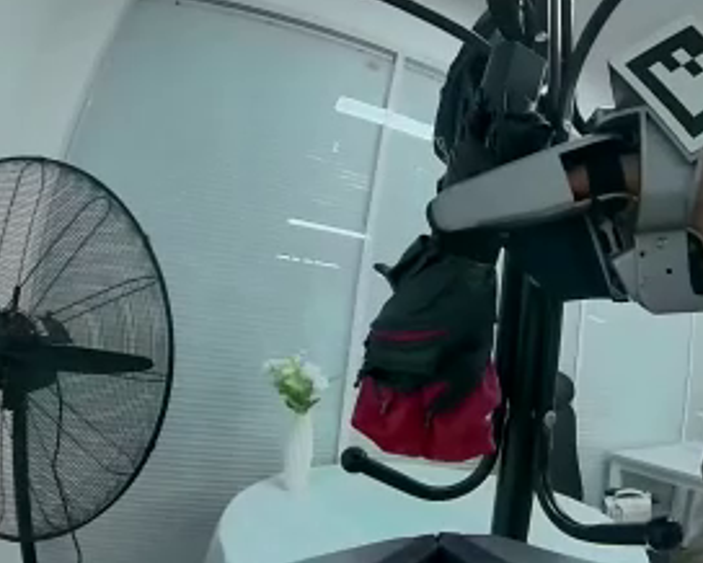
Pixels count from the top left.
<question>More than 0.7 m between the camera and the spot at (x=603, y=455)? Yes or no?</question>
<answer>yes</answer>
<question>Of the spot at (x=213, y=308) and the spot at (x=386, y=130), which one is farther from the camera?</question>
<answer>spot at (x=386, y=130)</answer>
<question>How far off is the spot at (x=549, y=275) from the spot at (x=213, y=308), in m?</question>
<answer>1.24</answer>
